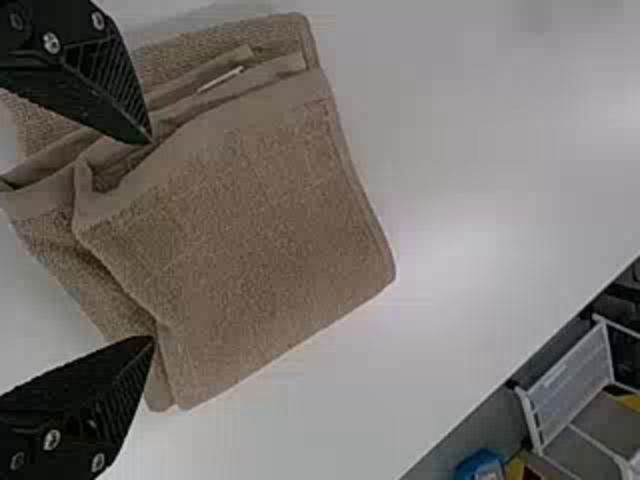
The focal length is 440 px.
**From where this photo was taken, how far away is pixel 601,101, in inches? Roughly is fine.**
18 inches

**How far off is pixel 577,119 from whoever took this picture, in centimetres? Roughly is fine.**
45 centimetres

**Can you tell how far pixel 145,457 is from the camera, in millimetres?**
311 millimetres

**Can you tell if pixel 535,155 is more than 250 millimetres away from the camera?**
yes

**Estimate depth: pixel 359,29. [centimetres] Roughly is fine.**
31 centimetres

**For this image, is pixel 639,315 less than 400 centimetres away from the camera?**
yes

